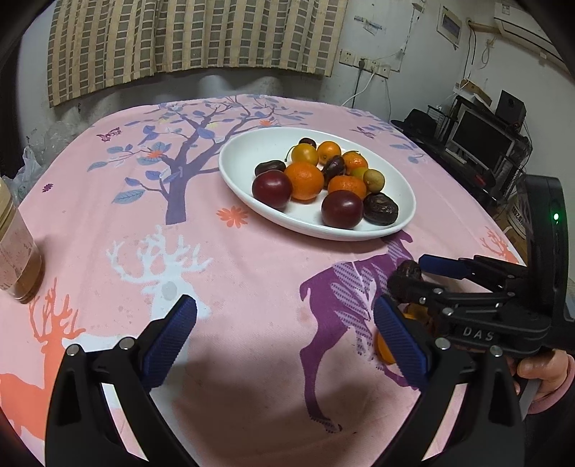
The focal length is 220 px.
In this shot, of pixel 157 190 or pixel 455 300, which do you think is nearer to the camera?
pixel 455 300

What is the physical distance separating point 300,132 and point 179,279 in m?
0.302

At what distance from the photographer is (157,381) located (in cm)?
6.1

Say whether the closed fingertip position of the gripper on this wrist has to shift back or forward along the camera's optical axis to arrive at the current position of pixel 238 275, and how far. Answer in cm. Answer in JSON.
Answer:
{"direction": "forward", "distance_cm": 4.4}

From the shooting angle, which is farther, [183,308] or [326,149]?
[326,149]

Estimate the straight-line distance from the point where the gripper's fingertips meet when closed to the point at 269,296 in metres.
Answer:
0.039

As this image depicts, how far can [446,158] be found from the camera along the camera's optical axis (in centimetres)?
83.1

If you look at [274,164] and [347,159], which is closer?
[274,164]

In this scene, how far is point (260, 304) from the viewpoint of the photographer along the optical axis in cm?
16.1

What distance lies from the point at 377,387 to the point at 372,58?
1373 mm

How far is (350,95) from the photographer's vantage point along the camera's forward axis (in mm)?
1010

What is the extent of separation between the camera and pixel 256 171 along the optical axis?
0.245m

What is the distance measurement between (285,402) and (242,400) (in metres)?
0.027

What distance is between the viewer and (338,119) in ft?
1.761

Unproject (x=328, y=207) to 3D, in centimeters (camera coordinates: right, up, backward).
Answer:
(4.0, 2.7, -20.0)

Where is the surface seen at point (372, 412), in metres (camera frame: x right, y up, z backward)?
(0.061, -0.122, -0.108)

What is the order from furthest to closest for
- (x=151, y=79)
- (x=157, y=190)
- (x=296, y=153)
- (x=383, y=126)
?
1. (x=151, y=79)
2. (x=383, y=126)
3. (x=296, y=153)
4. (x=157, y=190)

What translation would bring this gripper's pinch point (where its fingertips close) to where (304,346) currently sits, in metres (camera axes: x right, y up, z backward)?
(0.015, -0.043, -0.012)

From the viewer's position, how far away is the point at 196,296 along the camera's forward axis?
0.156 m

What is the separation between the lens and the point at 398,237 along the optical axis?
0.234m

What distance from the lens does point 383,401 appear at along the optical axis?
114 mm

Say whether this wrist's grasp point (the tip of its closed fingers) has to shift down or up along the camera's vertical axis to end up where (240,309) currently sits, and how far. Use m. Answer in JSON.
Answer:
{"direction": "down", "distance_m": 0.019}

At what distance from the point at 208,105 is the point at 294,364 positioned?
0.576 meters

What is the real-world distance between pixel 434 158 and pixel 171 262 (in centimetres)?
124.8

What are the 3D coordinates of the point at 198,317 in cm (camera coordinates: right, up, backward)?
(-6.2, -5.9, -14.5)

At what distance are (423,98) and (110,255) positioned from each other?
65.80 inches

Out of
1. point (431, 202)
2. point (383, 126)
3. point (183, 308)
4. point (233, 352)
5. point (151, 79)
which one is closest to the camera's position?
point (183, 308)
